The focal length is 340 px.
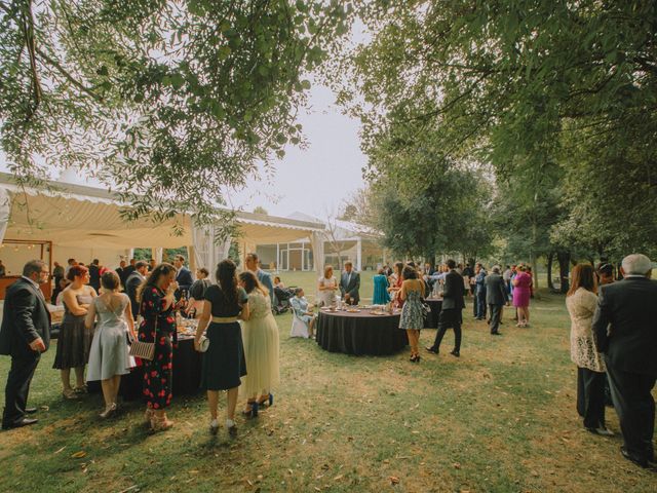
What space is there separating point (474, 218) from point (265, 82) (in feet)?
53.8

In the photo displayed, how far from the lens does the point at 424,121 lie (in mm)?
5648

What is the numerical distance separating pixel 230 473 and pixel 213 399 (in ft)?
2.71

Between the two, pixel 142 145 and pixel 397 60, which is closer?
pixel 142 145

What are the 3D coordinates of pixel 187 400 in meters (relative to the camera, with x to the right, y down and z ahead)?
(-1.88, 2.05, 4.51)

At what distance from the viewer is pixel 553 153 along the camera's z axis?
4672 millimetres

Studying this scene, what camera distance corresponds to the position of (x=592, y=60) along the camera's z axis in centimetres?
329

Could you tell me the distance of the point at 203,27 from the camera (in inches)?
102

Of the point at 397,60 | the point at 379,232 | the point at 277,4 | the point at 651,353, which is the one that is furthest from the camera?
the point at 379,232

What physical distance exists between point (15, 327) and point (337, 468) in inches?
144

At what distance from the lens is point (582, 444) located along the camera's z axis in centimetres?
342

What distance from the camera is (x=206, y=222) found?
389 cm

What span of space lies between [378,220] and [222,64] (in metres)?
14.6

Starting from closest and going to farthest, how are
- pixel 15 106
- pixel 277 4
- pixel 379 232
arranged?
pixel 277 4, pixel 15 106, pixel 379 232

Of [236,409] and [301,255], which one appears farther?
[301,255]

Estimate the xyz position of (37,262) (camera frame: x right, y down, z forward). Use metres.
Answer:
(-3.31, 0.18, 3.85)

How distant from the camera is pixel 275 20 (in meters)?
2.49

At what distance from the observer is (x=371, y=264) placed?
40.2 m

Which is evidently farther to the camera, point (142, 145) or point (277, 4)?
point (142, 145)

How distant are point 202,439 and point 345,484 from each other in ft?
5.21

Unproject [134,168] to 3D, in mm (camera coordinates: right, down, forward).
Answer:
(-1831, -733, 3203)

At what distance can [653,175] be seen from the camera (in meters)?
6.78

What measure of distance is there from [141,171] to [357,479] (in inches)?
133
